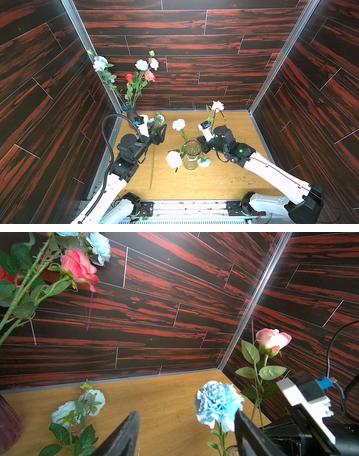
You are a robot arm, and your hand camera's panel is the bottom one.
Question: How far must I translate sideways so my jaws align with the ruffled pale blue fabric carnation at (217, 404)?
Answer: Estimate: 1.7in right.

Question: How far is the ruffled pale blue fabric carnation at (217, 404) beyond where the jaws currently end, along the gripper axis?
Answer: I'd say 1.9in.

